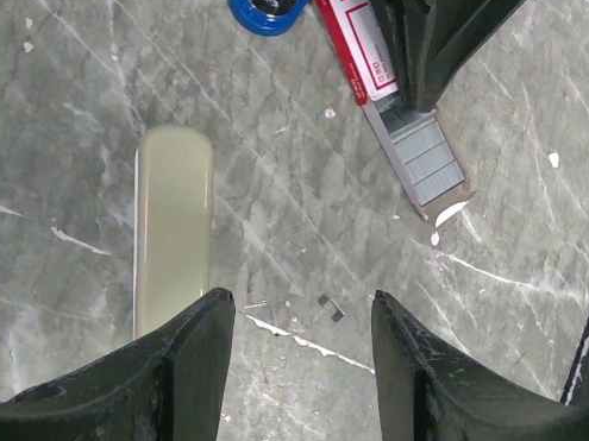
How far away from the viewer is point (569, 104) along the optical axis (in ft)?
1.103

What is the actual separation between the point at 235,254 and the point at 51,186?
89 mm

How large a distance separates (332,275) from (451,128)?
0.376 ft

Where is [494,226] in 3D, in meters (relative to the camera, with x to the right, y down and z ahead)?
(0.124, 0.004, 0.312)

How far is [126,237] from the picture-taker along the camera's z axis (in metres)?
0.244

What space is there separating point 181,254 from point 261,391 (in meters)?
0.098

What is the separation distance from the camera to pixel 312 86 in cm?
27.8

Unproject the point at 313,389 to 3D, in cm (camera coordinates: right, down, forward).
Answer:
(1.0, 9.0, 27.0)

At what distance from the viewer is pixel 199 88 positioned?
0.258 metres

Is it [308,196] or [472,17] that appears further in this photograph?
[308,196]

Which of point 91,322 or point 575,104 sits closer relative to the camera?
point 91,322

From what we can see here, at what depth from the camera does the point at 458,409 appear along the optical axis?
6.3 centimetres

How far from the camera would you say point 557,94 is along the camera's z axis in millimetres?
333

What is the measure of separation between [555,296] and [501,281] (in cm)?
4.5

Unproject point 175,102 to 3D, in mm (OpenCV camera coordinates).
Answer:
(-57, -57, 254)

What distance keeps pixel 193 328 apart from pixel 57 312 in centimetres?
15.3

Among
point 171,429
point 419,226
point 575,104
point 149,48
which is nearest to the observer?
point 171,429

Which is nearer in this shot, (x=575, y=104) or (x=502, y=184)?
(x=502, y=184)

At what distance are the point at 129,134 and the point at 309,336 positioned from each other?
135 millimetres

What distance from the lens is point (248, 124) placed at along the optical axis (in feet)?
0.871

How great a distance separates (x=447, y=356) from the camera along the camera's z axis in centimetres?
9.2

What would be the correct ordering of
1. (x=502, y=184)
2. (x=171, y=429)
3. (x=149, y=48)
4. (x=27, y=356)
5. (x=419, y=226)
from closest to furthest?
(x=171, y=429) → (x=27, y=356) → (x=149, y=48) → (x=419, y=226) → (x=502, y=184)

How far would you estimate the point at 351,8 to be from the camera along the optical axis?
0.266 m
